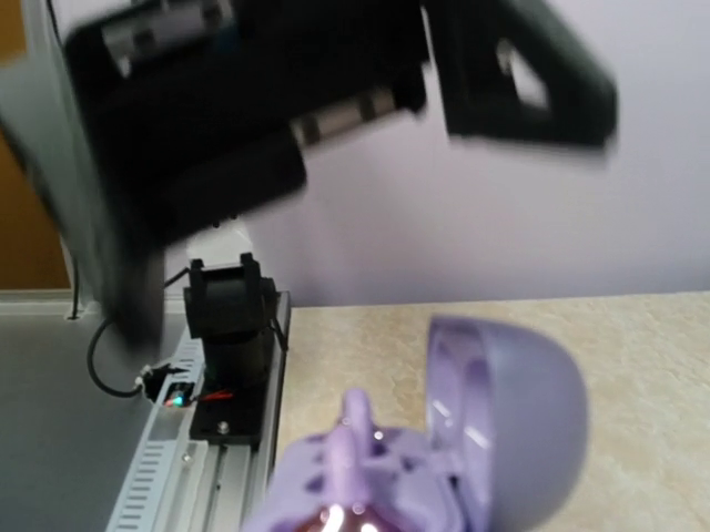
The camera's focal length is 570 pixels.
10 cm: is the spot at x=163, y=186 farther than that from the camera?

Yes.

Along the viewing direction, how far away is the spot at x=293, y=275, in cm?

80.0

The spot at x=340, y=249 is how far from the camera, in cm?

78.7

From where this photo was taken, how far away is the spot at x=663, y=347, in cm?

65.1

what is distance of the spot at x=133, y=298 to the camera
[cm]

10.9

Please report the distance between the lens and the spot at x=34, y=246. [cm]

78.4

